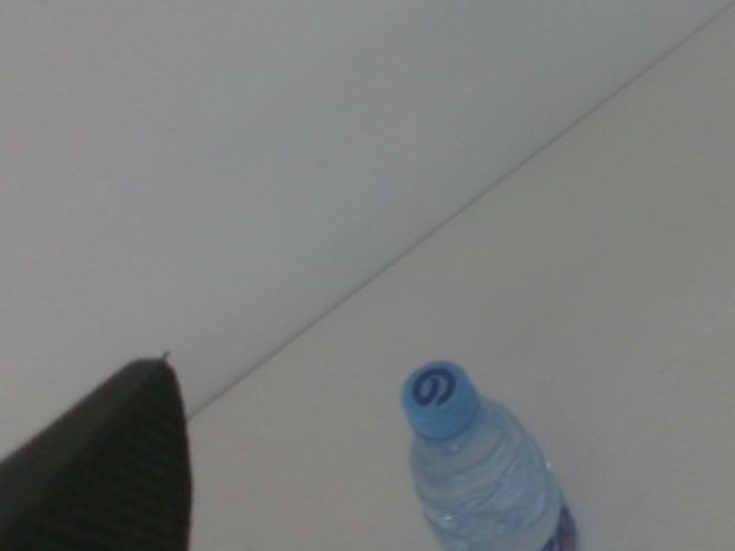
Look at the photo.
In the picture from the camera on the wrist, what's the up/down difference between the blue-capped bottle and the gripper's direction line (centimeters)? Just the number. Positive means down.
25.1
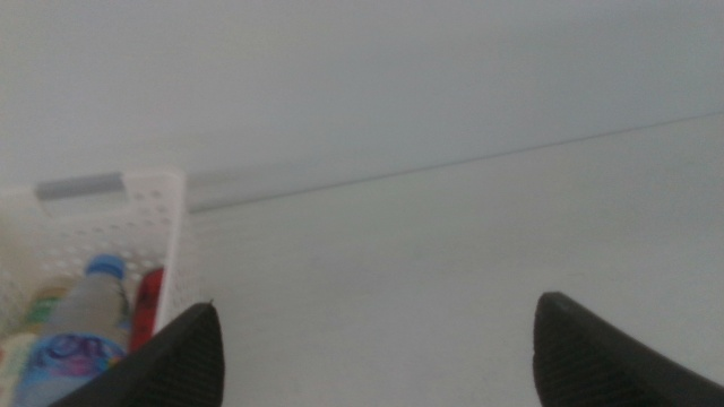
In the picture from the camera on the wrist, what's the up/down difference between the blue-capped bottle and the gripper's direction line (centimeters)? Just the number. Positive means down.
16.3
